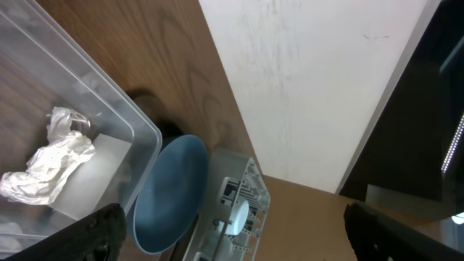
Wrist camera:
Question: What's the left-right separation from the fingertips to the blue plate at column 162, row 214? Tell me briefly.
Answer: Probably 13.5 cm left.

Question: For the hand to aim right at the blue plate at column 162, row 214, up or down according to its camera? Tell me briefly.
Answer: Down in the wrist-cam view.

